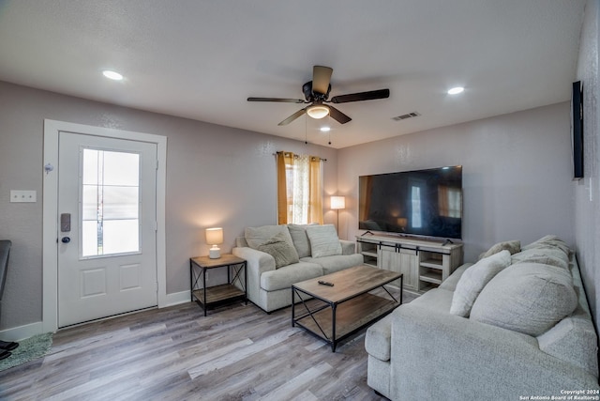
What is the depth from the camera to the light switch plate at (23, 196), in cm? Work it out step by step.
Edge pixels: (9, 196), (36, 196)
True size across the line of sight ≈ 26.4 cm
Size in the image = 36 - 9 = 27 px
Focal length ≈ 250 px
Distance = focal length · true size / size in the image = 250 · 26.4 / 27 = 244.4 cm
